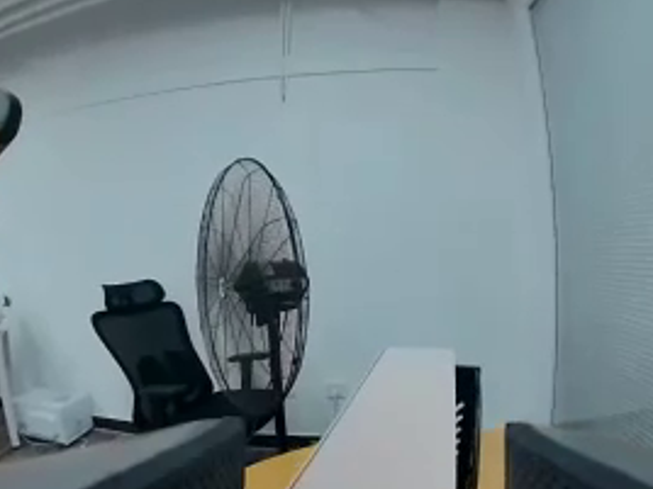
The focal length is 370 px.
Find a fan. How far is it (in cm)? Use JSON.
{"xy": [252, 283], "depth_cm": 114.5}
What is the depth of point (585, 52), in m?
1.27
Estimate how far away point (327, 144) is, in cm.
205.5
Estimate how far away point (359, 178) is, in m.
2.04
